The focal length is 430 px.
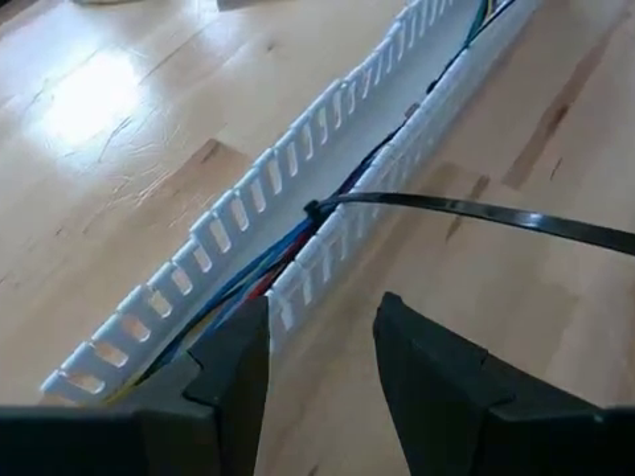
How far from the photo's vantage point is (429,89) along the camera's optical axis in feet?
0.870

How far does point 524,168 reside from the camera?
23.9 cm

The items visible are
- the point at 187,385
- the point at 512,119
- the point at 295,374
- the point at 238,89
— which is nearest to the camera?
the point at 187,385

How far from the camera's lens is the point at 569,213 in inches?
8.77

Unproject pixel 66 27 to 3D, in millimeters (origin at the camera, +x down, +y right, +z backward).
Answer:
(-187, -221, -358)

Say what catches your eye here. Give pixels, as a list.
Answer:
- cables [275,265]

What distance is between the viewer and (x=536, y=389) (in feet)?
0.210

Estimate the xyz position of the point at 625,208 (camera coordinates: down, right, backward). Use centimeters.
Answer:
(-1.5, 15.0, -22.2)

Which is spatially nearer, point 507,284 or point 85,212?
point 507,284

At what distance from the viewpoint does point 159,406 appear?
5.3 cm

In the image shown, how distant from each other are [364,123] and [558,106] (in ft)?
0.368

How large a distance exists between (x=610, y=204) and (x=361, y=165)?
124 millimetres

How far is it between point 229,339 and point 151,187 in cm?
20.0

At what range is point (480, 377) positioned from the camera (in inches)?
2.62

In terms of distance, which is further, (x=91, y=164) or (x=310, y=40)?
(x=310, y=40)

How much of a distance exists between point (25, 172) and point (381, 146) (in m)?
0.230

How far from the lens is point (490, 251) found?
0.214 metres

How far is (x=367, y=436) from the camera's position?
0.174 meters
